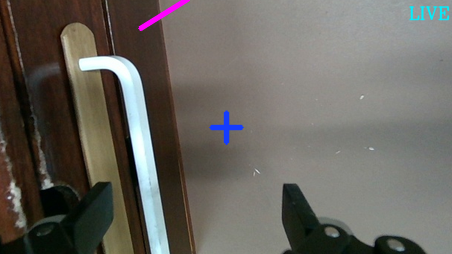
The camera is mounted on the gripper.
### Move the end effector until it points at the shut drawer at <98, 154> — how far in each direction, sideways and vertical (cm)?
left 6.2cm / up 2.2cm

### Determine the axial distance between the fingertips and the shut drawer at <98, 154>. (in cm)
1.4cm

